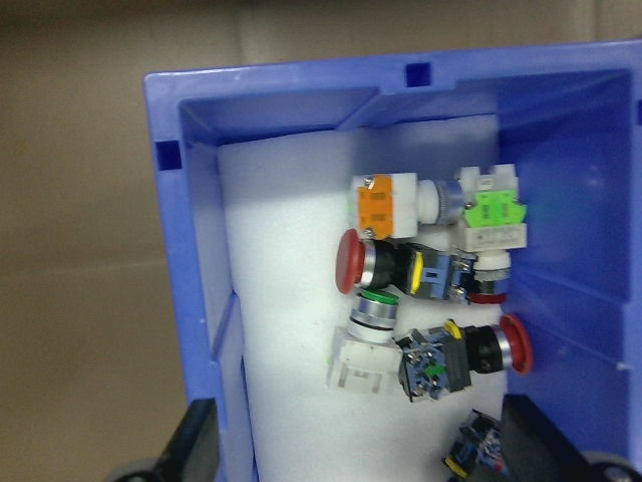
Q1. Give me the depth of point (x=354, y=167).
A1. 0.284 metres

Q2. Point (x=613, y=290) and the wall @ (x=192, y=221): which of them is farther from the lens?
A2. Point (x=613, y=290)

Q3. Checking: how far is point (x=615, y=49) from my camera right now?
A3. 0.184 metres

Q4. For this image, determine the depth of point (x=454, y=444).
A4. 0.308 metres

